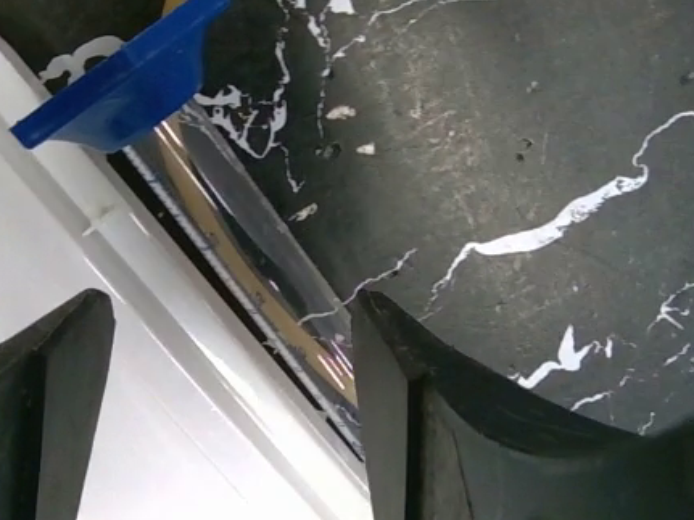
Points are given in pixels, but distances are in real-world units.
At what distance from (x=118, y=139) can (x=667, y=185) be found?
142mm

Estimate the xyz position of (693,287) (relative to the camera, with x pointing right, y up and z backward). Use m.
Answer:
(0.094, -0.007, -0.203)

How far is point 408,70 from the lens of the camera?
18.0cm

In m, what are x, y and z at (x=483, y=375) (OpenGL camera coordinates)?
(0.018, -0.015, -0.098)

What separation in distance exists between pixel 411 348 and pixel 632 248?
113 mm

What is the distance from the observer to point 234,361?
0.197m

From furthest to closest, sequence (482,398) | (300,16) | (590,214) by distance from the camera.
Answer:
1. (590,214)
2. (300,16)
3. (482,398)

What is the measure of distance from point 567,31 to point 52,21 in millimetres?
132

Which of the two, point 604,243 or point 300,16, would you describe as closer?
point 300,16

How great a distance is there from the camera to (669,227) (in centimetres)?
19.7

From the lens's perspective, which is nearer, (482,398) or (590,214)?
(482,398)

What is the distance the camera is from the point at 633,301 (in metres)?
0.203

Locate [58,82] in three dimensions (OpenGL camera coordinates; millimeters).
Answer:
(-76, 47, -175)

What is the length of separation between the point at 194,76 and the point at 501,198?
0.301 ft

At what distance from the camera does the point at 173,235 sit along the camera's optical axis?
0.189 m

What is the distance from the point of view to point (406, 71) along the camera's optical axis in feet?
0.591

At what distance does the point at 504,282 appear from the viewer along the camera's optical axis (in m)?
0.199

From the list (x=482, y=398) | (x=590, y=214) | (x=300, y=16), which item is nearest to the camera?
(x=482, y=398)

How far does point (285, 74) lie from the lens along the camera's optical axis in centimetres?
17.8

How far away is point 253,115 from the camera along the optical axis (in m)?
0.181

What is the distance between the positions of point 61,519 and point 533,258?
13.7 cm

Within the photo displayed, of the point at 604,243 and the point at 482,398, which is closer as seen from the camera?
the point at 482,398

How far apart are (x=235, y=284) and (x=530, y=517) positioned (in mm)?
140
